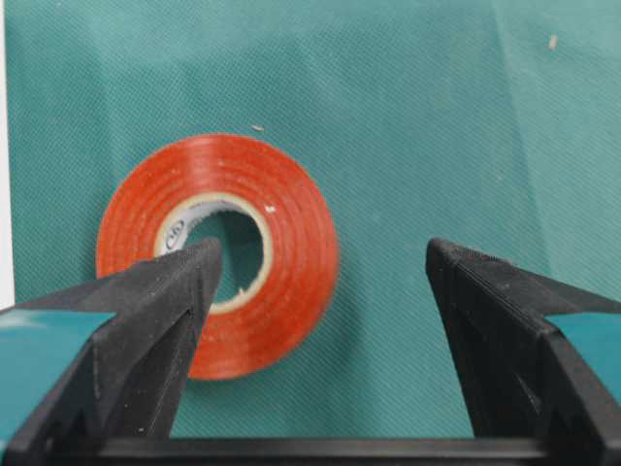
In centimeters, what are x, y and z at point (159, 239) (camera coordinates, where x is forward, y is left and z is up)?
(18.8, 4.3, -0.3)

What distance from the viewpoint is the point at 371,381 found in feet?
0.635

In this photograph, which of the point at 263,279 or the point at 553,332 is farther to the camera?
the point at 263,279

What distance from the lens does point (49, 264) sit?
211mm

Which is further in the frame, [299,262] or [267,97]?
[267,97]

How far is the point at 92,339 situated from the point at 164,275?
36 mm

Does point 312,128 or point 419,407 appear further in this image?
point 312,128

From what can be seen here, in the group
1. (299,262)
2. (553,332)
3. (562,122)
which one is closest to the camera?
(553,332)

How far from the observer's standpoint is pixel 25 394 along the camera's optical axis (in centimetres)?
9.1

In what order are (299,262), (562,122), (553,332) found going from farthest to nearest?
(562,122)
(299,262)
(553,332)

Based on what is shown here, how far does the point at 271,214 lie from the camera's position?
7.28 inches

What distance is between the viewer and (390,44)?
0.213 metres

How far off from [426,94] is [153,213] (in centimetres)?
9.8

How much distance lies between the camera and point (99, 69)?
8.79 inches

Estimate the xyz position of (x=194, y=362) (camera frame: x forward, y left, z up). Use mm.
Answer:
(180, 31, -39)

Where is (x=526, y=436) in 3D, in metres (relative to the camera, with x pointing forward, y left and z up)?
(0.119, -0.044, -0.040)

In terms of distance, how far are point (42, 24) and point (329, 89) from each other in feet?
0.364

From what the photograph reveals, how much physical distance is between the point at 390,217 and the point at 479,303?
8.5 cm

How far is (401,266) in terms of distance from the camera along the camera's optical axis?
0.199 meters

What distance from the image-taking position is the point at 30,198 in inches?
8.53

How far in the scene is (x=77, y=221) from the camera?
21.3cm

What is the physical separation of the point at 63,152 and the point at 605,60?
18.8cm

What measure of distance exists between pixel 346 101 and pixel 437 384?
9.8cm
